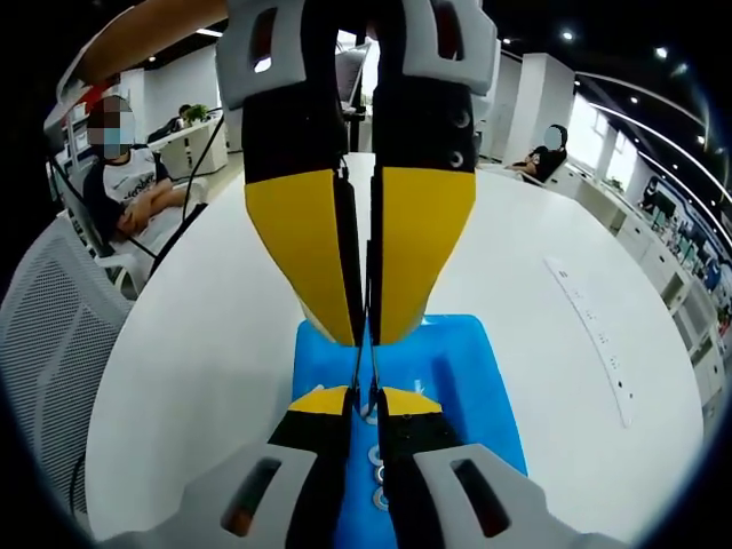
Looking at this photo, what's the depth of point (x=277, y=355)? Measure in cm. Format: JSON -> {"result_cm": 18.0}
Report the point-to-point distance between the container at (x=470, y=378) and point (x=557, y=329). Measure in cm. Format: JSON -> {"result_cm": 16.6}
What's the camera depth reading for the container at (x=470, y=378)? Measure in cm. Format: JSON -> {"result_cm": 14.9}
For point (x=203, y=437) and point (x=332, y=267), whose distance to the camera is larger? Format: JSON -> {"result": "point (x=203, y=437)"}
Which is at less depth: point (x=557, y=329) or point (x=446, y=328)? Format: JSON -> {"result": "point (x=446, y=328)"}
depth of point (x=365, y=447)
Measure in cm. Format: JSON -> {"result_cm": 13.2}
